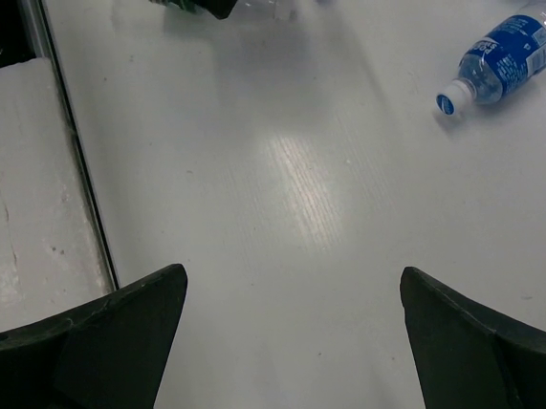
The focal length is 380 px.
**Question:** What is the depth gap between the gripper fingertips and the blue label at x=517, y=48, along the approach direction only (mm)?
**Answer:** 288 mm.

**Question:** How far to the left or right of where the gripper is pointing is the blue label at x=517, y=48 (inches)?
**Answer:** Right: 8.3 in.

